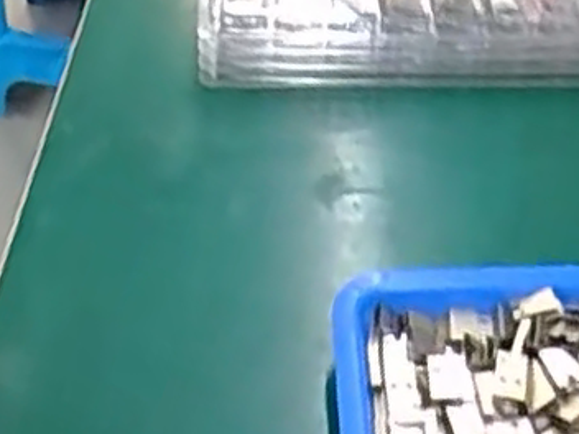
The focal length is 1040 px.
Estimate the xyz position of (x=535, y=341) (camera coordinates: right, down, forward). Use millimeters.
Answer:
(96, 48, 403)

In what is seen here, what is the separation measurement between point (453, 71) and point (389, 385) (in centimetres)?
21.0

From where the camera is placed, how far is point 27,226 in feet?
1.582

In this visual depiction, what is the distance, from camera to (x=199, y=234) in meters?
0.481

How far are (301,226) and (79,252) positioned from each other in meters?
0.098

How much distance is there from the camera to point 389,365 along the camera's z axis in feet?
1.311

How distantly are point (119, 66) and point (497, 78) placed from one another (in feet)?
0.666

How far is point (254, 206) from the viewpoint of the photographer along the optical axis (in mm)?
490

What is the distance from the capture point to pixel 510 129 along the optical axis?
21.19 inches

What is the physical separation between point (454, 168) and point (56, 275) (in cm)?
20.0

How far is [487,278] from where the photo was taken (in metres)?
0.423

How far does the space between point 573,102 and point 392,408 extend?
9.21 inches

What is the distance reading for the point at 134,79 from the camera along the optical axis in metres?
0.553

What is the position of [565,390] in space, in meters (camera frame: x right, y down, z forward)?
(0.103, 0.065, 0.389)

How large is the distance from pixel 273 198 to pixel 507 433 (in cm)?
16.5

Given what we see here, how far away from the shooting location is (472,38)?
540mm

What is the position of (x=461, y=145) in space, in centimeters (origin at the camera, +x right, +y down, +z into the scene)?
(8.9, -3.7, 53.4)

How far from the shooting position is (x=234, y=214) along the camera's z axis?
48.8 centimetres
